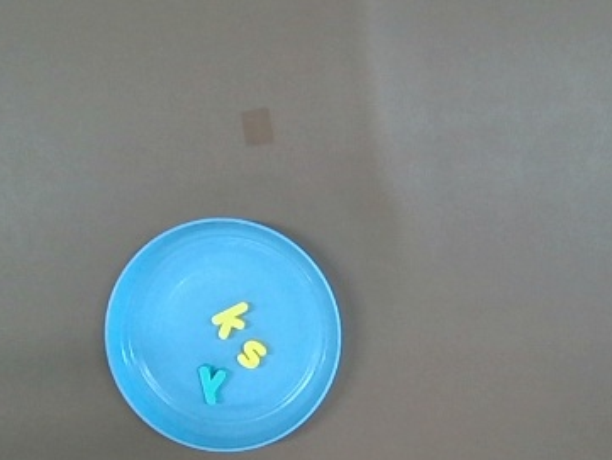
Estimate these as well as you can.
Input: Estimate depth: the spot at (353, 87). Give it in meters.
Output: 0.566 m
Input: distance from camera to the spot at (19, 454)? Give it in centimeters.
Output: 57.9 cm
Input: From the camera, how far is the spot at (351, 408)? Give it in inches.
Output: 22.4 in
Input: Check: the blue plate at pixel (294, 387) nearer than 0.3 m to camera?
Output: no
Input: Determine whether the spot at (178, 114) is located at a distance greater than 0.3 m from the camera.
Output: yes
